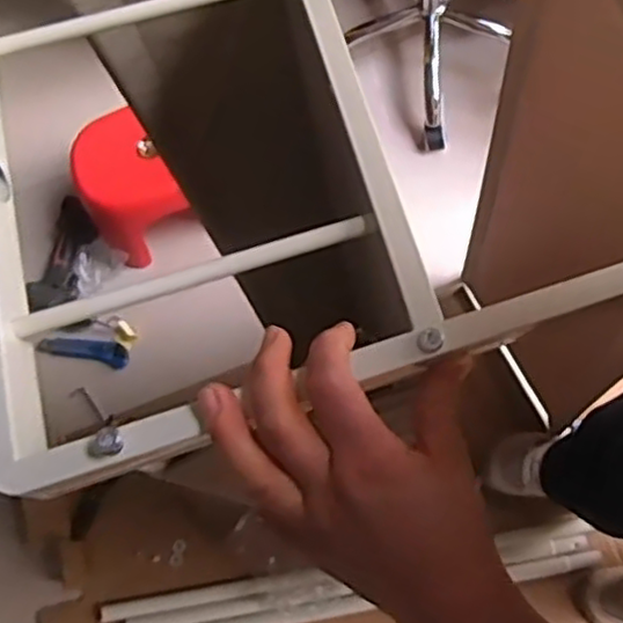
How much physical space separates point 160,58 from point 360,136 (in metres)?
0.262

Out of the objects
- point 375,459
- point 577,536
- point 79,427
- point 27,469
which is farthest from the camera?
point 79,427

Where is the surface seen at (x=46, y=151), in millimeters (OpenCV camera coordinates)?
(-519, -335, 1604)

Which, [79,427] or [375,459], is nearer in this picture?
[375,459]

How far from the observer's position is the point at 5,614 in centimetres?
138.1

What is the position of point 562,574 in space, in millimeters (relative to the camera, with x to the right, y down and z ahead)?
(411, 424, 1192)

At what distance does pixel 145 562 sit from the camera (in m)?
1.356

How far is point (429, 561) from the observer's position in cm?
32.1

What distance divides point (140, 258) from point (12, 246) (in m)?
1.110

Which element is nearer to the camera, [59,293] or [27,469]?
[27,469]

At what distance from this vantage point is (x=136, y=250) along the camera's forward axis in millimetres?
1498

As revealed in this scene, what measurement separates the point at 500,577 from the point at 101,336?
1.252 metres

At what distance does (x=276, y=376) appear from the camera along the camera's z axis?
342 mm

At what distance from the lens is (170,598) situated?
4.353 ft

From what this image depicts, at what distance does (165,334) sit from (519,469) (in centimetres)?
72.6

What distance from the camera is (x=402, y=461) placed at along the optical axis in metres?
0.325

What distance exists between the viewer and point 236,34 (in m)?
0.602

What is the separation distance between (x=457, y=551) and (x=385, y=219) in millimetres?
159

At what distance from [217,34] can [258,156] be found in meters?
0.124

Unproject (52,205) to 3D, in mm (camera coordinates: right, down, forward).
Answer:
(-508, -226, 1618)

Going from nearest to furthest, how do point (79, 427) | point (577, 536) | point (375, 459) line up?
point (375, 459)
point (577, 536)
point (79, 427)

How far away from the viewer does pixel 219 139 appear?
2.189ft
